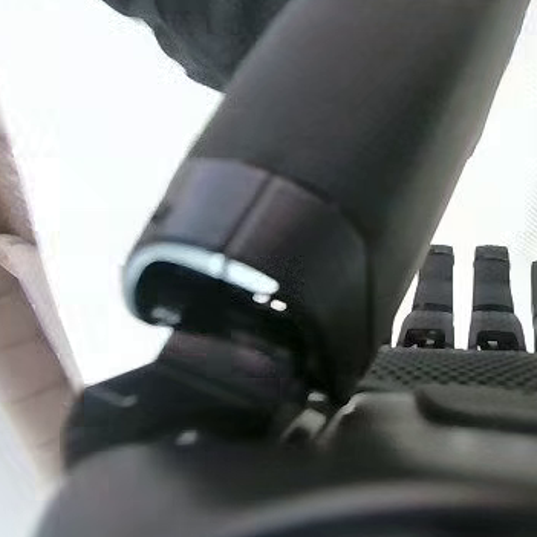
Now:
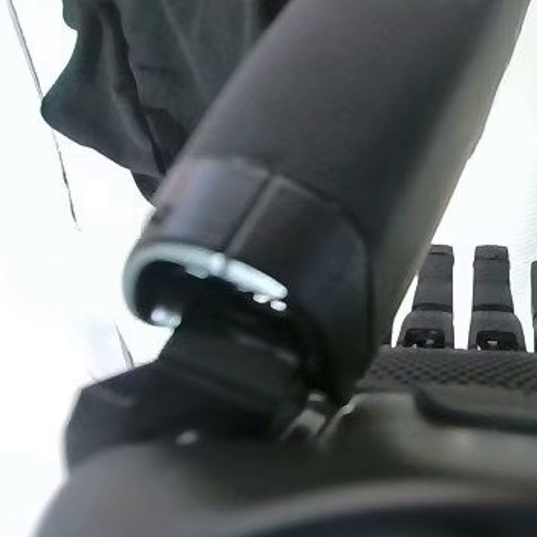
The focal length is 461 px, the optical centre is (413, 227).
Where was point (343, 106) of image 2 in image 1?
on the gripper
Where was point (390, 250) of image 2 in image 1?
on the gripper
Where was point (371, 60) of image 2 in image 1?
on the gripper
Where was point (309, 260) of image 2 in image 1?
on the gripper
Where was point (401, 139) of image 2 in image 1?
on the gripper
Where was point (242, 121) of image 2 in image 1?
on the gripper
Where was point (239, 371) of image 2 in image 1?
on the gripper
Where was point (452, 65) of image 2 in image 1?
on the gripper
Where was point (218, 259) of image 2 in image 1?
on the gripper
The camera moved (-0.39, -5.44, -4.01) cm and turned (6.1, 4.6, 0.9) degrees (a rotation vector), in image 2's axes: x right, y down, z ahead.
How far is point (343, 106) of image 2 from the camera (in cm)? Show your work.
In image 1: it moves with the camera, so can't triangulate
Estimated depth ~ 5.7 cm
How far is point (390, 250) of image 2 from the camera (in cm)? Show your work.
In image 1: it moves with the camera, so can't triangulate
Estimated depth ~ 5.8 cm
